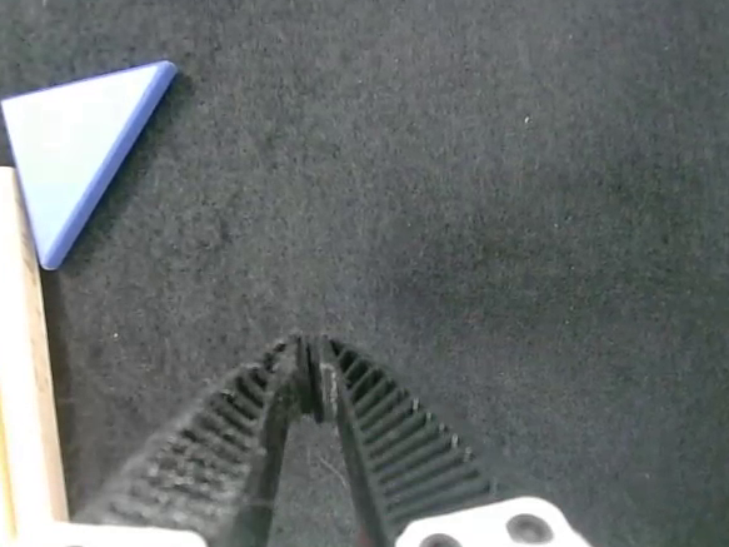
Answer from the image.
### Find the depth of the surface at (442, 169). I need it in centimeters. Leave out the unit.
16.4

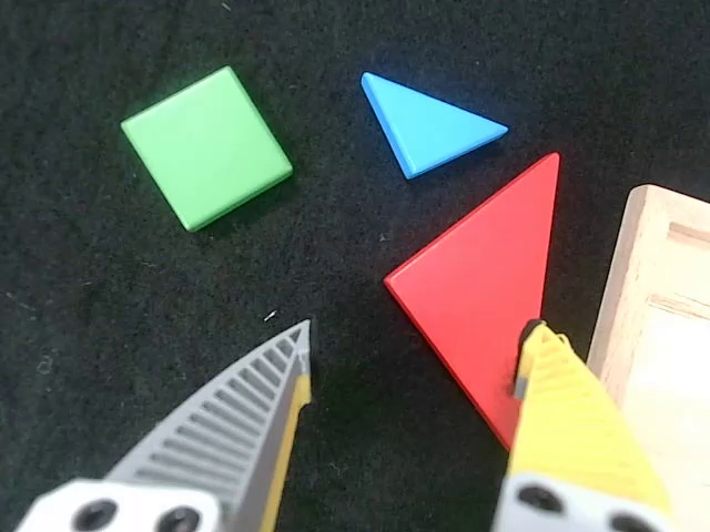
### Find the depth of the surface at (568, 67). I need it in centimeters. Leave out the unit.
16.7

